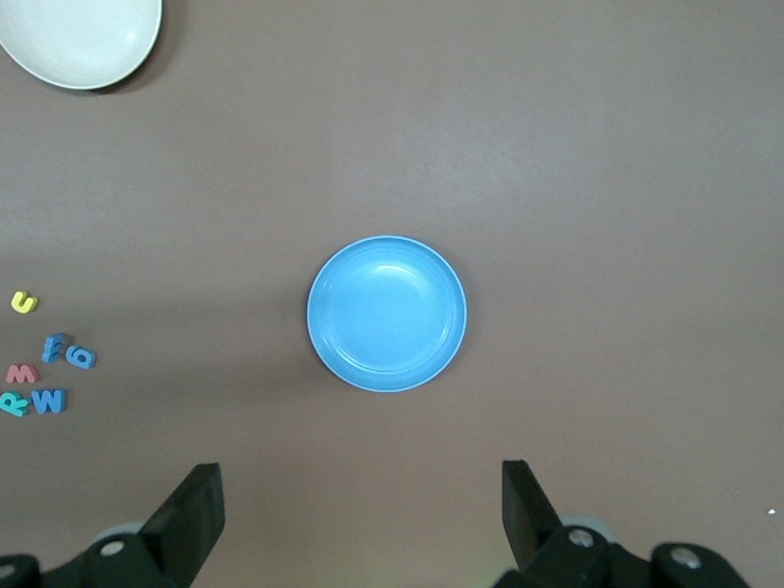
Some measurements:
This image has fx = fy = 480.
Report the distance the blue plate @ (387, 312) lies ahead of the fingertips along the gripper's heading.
approximately 445 millimetres
